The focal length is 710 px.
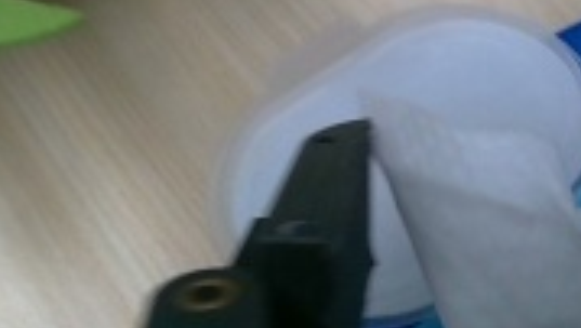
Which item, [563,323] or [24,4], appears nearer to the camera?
[563,323]

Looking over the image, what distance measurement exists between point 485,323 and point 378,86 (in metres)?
0.074

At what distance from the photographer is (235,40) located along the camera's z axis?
0.191 m

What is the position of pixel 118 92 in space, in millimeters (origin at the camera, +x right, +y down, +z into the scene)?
(-42, -18, 188)

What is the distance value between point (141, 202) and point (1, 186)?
3.2 centimetres

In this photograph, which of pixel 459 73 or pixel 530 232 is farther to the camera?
pixel 459 73

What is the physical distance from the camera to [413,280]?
0.129 meters

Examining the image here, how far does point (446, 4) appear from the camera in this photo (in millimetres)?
194

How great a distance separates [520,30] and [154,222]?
98mm

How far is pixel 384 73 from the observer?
159 millimetres

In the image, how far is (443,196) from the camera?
9.0cm

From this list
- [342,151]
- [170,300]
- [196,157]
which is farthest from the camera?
[196,157]

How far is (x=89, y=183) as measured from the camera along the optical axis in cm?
18.1

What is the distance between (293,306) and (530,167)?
38 mm

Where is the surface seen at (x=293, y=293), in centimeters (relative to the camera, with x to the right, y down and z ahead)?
(0.1, 1.3, 7.4)

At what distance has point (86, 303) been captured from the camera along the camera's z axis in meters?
0.173

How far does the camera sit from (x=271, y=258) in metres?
0.073

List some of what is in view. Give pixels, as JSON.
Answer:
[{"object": "raised white wipe", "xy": [498, 271]}]
